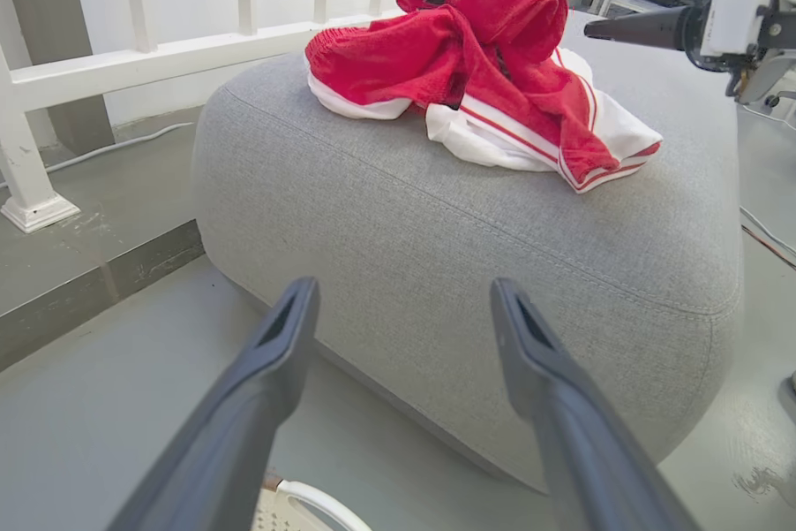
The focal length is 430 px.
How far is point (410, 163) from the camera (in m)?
0.356
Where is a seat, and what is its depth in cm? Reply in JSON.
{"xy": [486, 247], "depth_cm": 32.5}
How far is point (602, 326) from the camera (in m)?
0.304
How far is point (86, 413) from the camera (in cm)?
47.6
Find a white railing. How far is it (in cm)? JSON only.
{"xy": [26, 79], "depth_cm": 49.6}
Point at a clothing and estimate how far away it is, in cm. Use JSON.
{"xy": [494, 79], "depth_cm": 33.0}
